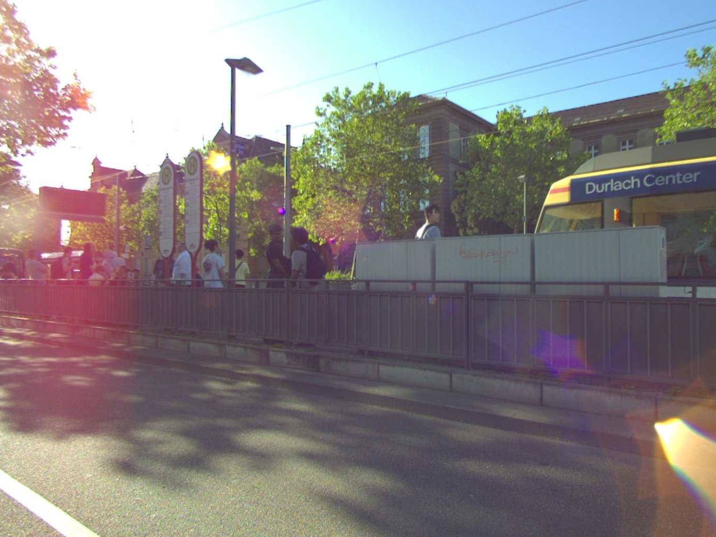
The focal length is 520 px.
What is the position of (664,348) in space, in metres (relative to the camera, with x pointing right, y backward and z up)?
(2.67, -4.40, -0.67)

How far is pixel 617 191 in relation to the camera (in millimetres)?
7954

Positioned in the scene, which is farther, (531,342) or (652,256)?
(531,342)

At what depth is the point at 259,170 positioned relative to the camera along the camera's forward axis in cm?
5207

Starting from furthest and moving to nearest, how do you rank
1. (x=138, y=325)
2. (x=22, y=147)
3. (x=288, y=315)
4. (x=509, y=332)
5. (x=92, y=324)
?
(x=22, y=147)
(x=92, y=324)
(x=138, y=325)
(x=288, y=315)
(x=509, y=332)

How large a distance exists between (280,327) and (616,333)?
14.6 feet

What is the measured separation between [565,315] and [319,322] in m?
3.24

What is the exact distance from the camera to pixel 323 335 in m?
6.89

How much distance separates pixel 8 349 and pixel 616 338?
11.2 metres

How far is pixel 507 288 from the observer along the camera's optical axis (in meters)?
5.38

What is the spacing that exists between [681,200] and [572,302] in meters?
6.08

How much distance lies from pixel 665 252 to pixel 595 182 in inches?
162

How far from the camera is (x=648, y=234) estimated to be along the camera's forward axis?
4516 mm

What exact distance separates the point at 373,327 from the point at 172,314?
4515mm

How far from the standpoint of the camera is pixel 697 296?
418cm

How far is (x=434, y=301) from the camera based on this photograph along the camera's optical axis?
5.85 metres

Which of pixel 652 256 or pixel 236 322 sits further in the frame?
pixel 236 322

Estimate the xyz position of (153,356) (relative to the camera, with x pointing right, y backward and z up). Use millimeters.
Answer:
(-3368, -8739, -1399)

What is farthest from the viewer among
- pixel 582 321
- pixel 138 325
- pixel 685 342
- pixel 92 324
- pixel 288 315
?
pixel 92 324

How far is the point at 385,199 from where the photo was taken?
39254mm

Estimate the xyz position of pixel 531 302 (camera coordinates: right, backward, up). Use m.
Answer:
(1.73, -5.08, -0.33)

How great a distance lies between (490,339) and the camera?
535cm

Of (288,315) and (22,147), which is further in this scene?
(22,147)
